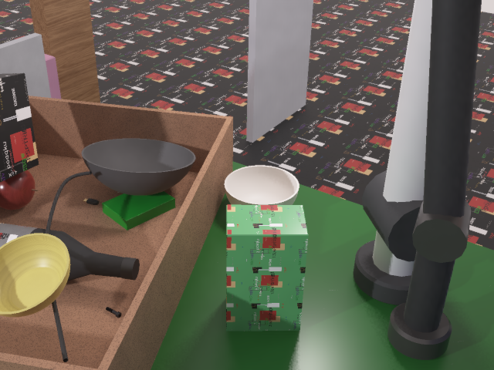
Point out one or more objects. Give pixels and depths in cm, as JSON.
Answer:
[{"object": "box", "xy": [137, 208], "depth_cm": 104.2}]

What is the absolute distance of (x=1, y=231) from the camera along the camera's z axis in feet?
2.910

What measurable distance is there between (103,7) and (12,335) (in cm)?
429.8

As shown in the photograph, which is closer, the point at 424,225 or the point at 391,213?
the point at 424,225

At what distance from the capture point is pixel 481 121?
321.9 cm

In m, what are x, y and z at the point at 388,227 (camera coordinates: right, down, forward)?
(0.184, 0.055, 0.828)

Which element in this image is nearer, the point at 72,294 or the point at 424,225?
the point at 424,225

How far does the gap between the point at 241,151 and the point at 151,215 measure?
1.869 metres

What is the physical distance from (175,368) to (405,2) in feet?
15.614

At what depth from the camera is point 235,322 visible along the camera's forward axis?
0.833m

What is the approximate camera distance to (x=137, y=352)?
0.718 m

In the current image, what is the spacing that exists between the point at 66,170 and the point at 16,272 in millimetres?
416

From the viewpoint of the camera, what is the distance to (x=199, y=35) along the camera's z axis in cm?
425.5

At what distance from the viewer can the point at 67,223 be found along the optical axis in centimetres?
103.6

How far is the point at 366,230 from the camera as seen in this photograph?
1043 mm

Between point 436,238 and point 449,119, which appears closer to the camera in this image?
point 449,119

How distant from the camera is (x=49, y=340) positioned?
817 mm

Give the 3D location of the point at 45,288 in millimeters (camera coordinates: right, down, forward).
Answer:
(-244, 125, 769)
